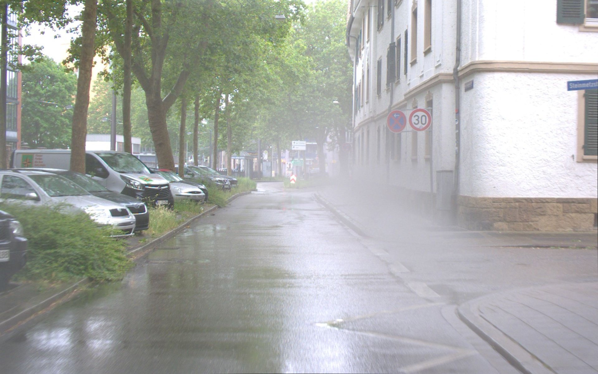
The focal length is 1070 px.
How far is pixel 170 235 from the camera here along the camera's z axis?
76.3 ft

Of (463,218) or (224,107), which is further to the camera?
(224,107)

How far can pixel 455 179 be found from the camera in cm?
2639

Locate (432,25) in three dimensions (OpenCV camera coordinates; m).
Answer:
(3.97, -4.58, 31.19)

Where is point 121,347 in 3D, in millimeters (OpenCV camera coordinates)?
(-1489, 1383, 9083)

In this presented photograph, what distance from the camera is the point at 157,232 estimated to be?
2324cm

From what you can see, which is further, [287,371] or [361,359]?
[361,359]

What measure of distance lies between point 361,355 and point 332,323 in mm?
1813

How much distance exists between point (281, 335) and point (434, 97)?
70.3 feet

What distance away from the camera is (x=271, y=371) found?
7988 millimetres

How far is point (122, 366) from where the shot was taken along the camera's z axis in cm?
809

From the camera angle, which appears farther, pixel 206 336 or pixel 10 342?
pixel 206 336

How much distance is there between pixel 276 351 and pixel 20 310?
3241 mm

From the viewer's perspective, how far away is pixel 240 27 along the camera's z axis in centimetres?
4367

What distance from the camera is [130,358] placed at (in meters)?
8.58

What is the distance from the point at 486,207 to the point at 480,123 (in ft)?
6.54

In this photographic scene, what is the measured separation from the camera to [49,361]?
8317 mm

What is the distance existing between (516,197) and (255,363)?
16.7 m

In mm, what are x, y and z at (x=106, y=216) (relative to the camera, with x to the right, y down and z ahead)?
(-2894, 499, 16182)

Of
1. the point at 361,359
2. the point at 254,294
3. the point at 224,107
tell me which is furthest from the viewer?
the point at 224,107

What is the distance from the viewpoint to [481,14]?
25.0 metres

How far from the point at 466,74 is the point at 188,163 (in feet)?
92.8

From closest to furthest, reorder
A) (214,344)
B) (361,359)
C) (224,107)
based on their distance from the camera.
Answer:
(361,359) < (214,344) < (224,107)
